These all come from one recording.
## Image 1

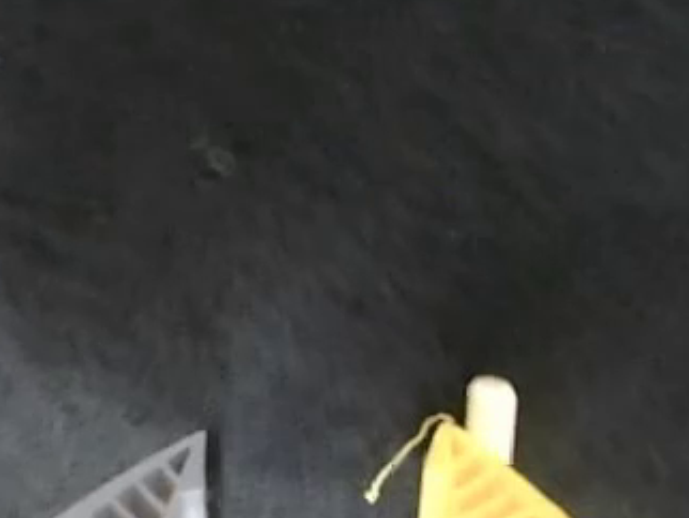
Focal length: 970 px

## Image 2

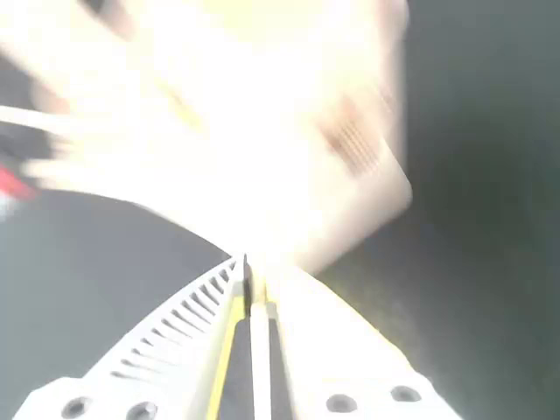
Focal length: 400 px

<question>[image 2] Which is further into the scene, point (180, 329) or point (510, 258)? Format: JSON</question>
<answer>{"value": "point (510, 258)"}</answer>
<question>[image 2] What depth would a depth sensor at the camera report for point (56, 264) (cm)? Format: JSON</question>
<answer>{"value_cm": 43.1}</answer>
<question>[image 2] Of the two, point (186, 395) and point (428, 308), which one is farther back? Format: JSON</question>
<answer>{"value": "point (428, 308)"}</answer>
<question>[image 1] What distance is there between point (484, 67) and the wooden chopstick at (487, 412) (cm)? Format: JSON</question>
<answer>{"value_cm": 4.2}</answer>
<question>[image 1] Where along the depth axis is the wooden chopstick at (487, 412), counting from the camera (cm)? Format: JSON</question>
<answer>{"value_cm": 12.2}</answer>
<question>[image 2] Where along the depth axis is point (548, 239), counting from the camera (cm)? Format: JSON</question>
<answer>{"value_cm": 29.6}</answer>
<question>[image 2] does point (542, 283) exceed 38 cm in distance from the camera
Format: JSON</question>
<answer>{"value": false}</answer>
